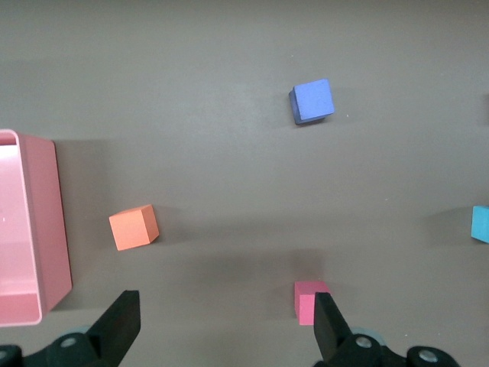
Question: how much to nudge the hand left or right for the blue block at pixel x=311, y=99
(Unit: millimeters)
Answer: Right 118 millimeters

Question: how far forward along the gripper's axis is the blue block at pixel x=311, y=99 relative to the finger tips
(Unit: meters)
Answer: 0.350 meters

